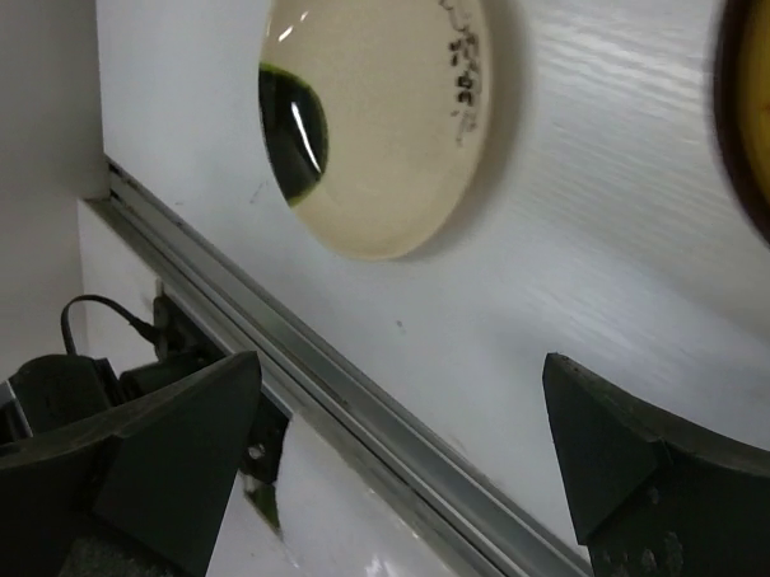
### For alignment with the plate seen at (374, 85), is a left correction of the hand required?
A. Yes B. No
A. Yes

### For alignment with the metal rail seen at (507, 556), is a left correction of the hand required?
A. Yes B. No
B. No

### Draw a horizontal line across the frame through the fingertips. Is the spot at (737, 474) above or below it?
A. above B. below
B. below

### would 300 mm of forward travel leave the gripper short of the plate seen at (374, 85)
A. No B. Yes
A. No

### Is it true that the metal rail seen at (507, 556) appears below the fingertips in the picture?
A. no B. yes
B. yes

